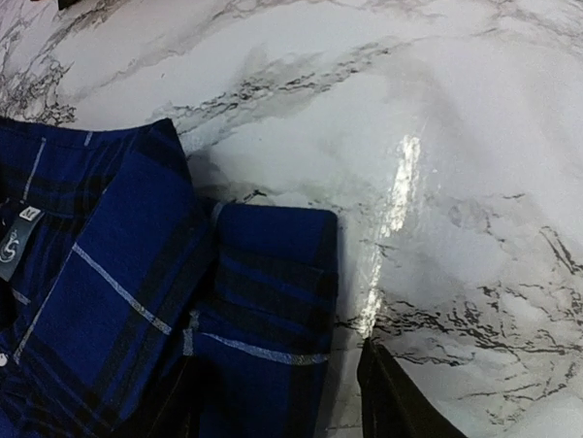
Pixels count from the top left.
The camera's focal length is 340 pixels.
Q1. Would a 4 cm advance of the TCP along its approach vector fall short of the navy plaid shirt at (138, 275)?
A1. No

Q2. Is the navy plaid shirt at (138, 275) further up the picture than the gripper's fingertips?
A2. Yes

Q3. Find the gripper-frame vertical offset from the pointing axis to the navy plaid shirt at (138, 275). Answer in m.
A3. Up 0.024 m

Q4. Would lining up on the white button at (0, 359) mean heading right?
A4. No

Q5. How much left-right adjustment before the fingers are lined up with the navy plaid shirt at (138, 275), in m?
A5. Left 0.042 m

